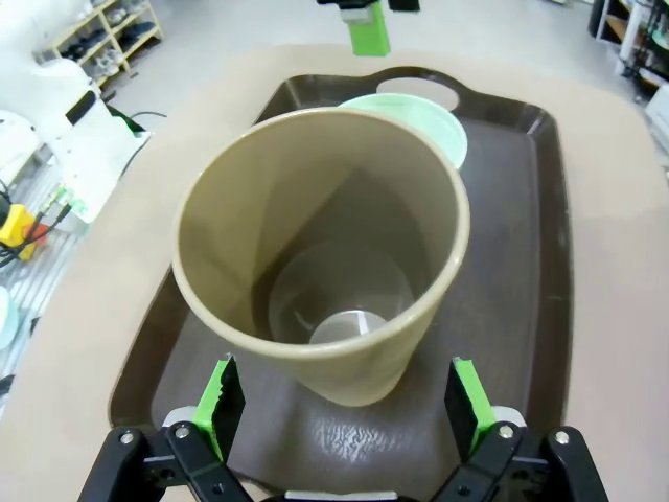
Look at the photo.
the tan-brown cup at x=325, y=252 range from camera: 19.4 centimetres
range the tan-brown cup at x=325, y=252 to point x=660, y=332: 27.1 centimetres
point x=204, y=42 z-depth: 239.2 centimetres
